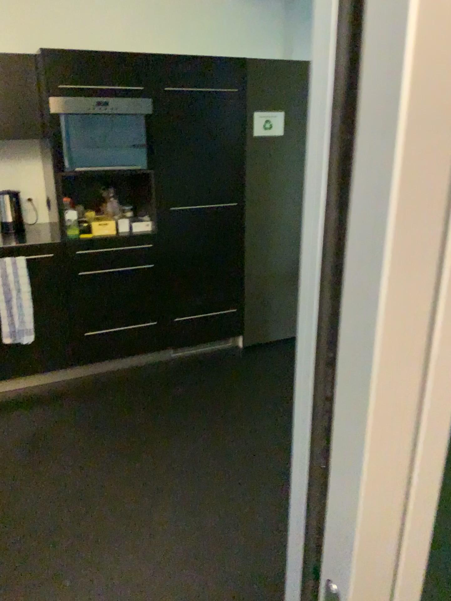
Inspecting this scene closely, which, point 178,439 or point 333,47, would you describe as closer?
point 333,47

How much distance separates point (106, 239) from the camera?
295cm

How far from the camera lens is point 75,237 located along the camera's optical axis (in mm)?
2908

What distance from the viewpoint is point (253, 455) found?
242 centimetres

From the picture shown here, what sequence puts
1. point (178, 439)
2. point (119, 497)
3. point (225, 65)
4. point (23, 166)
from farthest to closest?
1. point (23, 166)
2. point (225, 65)
3. point (178, 439)
4. point (119, 497)

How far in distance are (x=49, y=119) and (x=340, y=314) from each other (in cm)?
271

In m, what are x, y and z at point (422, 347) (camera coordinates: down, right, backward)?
(0.04, 0.15, -0.39)

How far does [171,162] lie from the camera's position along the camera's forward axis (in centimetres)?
297

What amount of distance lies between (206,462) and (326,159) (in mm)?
2210

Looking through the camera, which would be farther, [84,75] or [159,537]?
[84,75]

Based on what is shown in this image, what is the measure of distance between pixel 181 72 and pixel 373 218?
9.13 feet

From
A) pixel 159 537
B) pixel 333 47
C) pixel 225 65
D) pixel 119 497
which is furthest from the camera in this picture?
pixel 225 65

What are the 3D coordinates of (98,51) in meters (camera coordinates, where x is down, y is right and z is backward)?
(-1.32, -0.68, -2.72)

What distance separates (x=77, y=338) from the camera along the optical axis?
306cm

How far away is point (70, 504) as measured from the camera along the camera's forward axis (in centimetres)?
211

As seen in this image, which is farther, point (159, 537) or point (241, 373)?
point (241, 373)

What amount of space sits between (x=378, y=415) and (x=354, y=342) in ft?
0.19

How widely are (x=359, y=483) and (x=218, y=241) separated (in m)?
2.89

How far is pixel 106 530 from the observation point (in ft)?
6.48

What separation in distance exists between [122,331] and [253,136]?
148 centimetres

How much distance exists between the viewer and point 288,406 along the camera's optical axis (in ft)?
9.25

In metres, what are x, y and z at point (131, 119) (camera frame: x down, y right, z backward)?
(-0.98, -0.52, -2.81)

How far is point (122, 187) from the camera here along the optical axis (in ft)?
11.1
